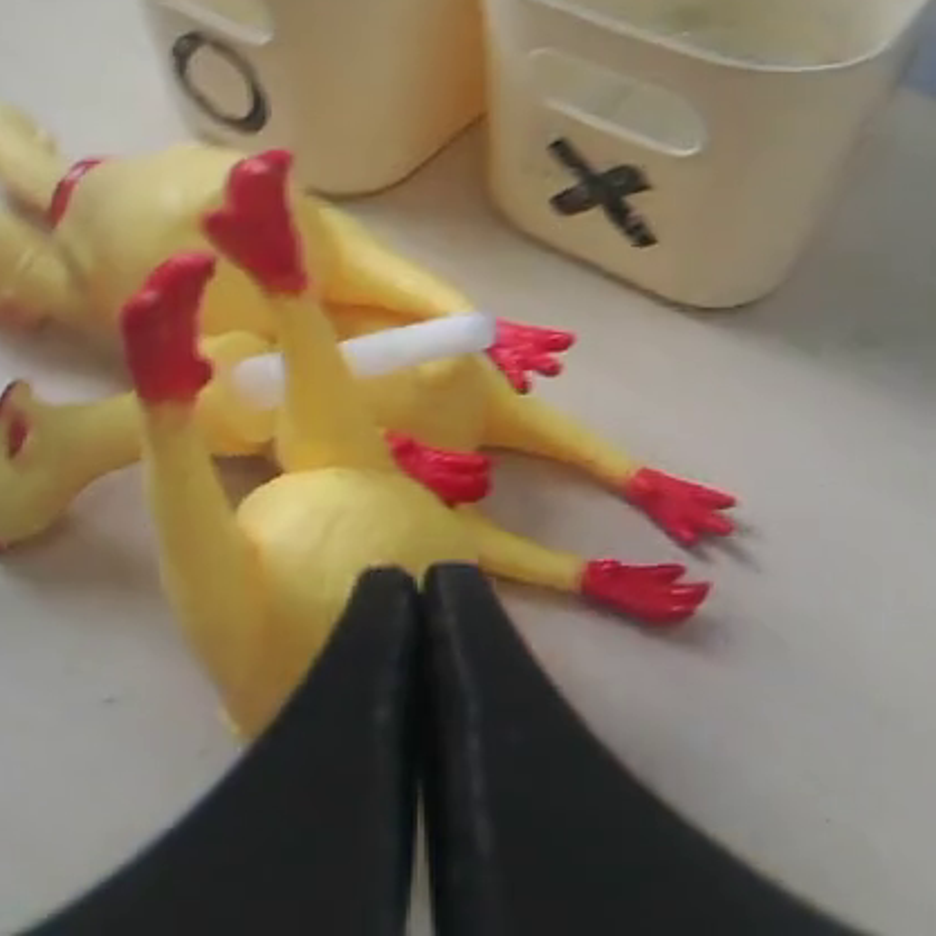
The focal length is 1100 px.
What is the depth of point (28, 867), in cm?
35.5
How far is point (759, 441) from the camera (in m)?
0.473
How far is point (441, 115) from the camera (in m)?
0.574
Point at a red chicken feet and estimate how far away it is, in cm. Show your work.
Location: (685, 508)
Opposite edges: (622, 490), (733, 529)
Size in the image = √((733 - 622)² + (529 - 490)²) = 118 px
Real size ≈ 4.4 cm
Distance = focal length × real size / size in the image = 1100 × 4.4 / 118 = 41.0 cm
